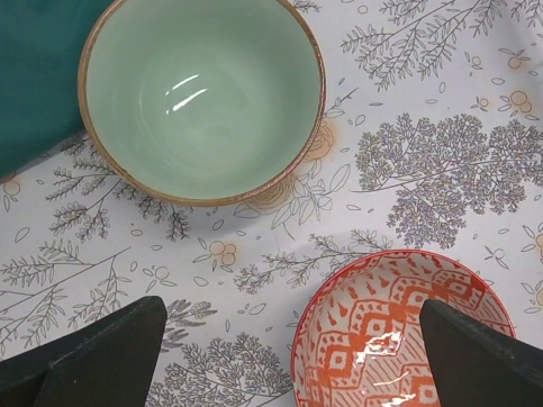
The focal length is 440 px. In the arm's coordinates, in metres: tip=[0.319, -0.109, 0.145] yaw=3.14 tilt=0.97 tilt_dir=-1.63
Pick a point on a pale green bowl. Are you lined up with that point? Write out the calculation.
Pale green bowl: at (202, 88)
Spot straight below the gripper: (276, 302)
Error right in the image: about -0.045 m
Error up in the image: about 0.122 m
Image right, in the arm's axes = (cos(yaw), sin(yaw)) = (cos(3.14), sin(3.14)) = (-1.000, 0.002)
Image up, in the arm's axes = (-sin(yaw), cos(yaw)) = (-0.002, -1.000)
Move = error right * image right + error up * image up = -0.045 * (-1.000, 0.002) + 0.122 * (-0.002, -1.000) = (0.045, -0.122) m
New position = tip + move = (0.319, -0.109) + (0.045, -0.122) = (0.364, -0.231) m
Distance to move = sqrt(0.045^2 + (-0.122)^2) = 0.130 m
Lined up (within 0.02 m)? 0.130 >= 0.02, so no
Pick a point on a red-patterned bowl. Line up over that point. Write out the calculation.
Red-patterned bowl: at (396, 363)
Spot straight below the gripper: (276, 302)
Error right in the image: about 0.072 m
Error up in the image: about -0.036 m
Image right, in the arm's axes = (cos(yaw), sin(yaw)) = (cos(3.14), sin(3.14)) = (-1.000, 0.002)
Image up, in the arm's axes = (-sin(yaw), cos(yaw)) = (-0.002, -1.000)
Move = error right * image right + error up * image up = 0.072 * (-1.000, 0.002) + (-0.036) * (-0.002, -1.000) = (-0.072, 0.036) m
New position = tip + move = (0.319, -0.109) + (-0.072, 0.036) = (0.247, -0.073) m
Distance to move = sqrt((-0.072)^2 + 0.036^2) = 0.080 m
Already lined up (within 0.02 m)? 0.080 >= 0.02, so no
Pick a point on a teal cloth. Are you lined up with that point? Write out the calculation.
Teal cloth: at (1, 82)
Spot straight below the gripper: (276, 302)
Error right in the image: about -0.153 m
Error up in the image: about 0.119 m
Image right, in the arm's axes = (cos(yaw), sin(yaw)) = (cos(3.14), sin(3.14)) = (-1.000, 0.002)
Image up, in the arm's axes = (-sin(yaw), cos(yaw)) = (-0.002, -1.000)
Move = error right * image right + error up * image up = -0.153 * (-1.000, 0.002) + 0.119 * (-0.002, -1.000) = (0.153, -0.119) m
New position = tip + move = (0.319, -0.109) + (0.153, -0.119) = (0.472, -0.228) m
Distance to move = sqrt(0.153^2 + (-0.119)^2) = 0.194 m
Lined up (within 0.02 m)? 0.194 >= 0.02, so no
